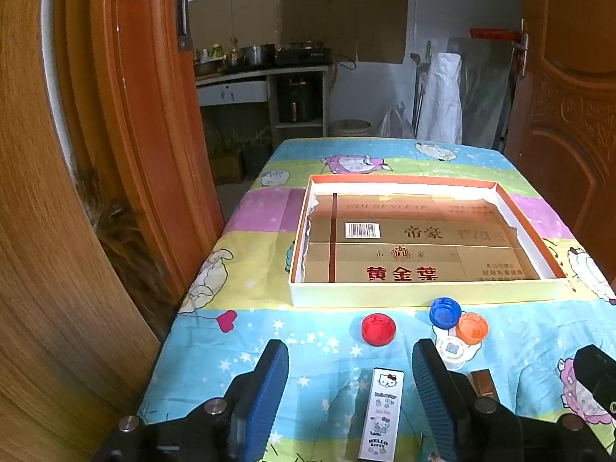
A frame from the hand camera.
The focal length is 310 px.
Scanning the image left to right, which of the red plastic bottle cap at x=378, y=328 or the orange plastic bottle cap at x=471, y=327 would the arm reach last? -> the orange plastic bottle cap
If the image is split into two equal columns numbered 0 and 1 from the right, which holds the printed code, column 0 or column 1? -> column 0
